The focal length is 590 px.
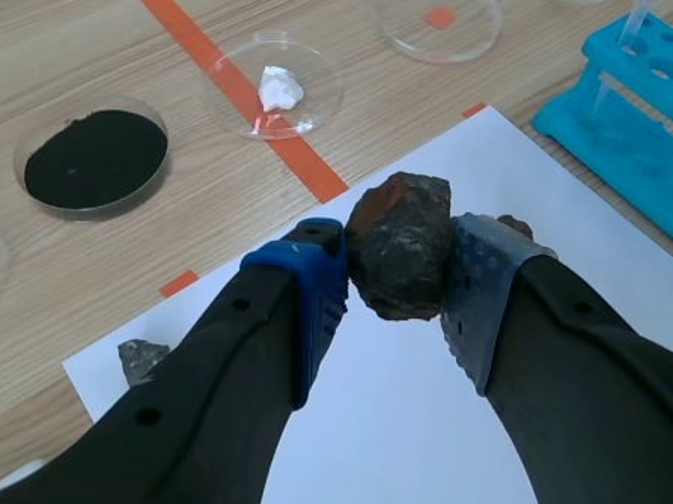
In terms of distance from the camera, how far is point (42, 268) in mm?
315

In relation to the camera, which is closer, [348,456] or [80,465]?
[80,465]

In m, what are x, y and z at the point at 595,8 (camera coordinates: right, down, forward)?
(0.198, -0.187, 0.447)

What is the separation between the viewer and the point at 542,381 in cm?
10.3

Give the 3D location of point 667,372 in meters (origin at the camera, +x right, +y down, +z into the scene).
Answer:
(0.046, 0.017, 0.081)

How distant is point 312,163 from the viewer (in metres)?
0.358

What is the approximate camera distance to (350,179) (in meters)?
0.353

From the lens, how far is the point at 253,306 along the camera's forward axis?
0.333ft

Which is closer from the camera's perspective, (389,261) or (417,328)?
(389,261)

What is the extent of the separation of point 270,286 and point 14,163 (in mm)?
310

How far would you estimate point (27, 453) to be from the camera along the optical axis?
0.267m

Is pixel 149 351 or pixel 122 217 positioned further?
pixel 122 217

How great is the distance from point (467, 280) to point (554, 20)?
1.257ft

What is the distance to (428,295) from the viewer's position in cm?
13.4

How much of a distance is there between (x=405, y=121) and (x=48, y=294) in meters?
0.232

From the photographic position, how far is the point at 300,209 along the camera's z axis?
1.115 ft

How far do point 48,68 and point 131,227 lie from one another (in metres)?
0.149
